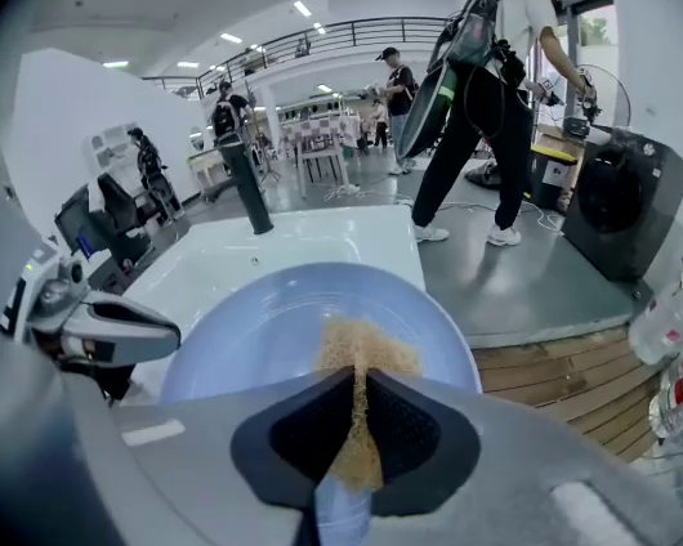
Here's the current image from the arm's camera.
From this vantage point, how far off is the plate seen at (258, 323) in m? Roughly 0.202 m from the viewpoint.
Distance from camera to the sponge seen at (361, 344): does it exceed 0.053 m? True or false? true
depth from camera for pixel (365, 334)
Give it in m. Somewhere near 0.122 m.
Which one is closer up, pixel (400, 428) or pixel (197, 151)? I'd say pixel (400, 428).
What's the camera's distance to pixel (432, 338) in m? Pixel (432, 338) sits about 0.141 m away.
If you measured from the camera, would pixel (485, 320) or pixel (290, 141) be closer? That would be pixel (485, 320).
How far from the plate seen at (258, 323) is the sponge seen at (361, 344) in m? The distance is about 0.134 m.
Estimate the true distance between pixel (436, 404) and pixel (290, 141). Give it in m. ~2.019 m
